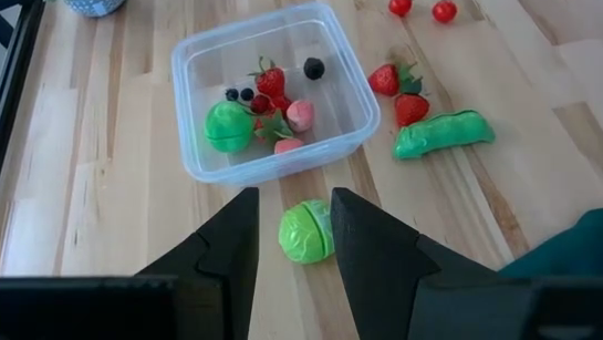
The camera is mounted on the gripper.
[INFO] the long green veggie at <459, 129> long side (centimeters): 8.5
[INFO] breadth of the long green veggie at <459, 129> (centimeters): 2.8
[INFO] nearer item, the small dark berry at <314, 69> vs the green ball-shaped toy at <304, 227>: green ball-shaped toy
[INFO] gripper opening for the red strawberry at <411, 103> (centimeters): 2.9
